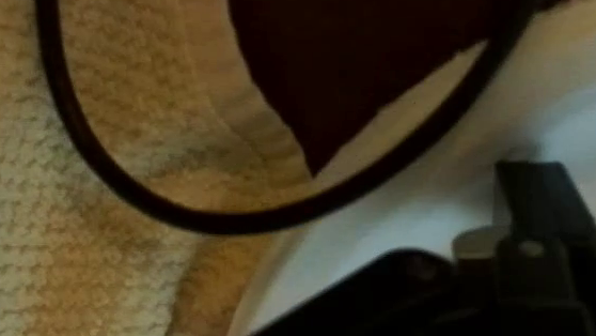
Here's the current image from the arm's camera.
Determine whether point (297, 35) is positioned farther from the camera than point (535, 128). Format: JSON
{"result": true}

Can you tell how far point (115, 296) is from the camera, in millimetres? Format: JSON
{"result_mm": 175}

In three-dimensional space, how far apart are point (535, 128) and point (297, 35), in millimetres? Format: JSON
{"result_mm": 56}

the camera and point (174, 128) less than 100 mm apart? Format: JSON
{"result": false}

